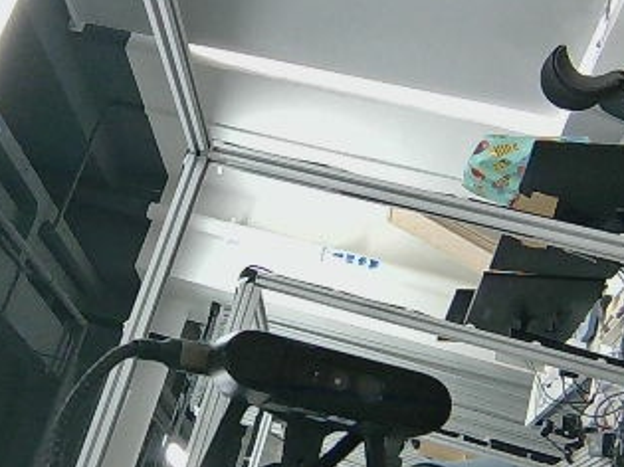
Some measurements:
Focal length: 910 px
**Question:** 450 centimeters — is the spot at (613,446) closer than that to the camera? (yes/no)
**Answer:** yes

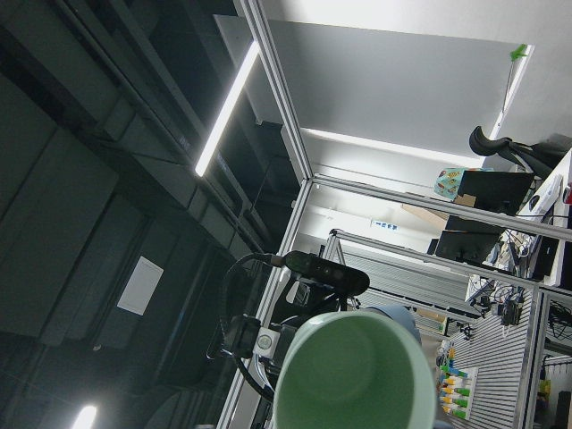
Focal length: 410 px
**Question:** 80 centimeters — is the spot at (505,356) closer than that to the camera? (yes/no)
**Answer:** no

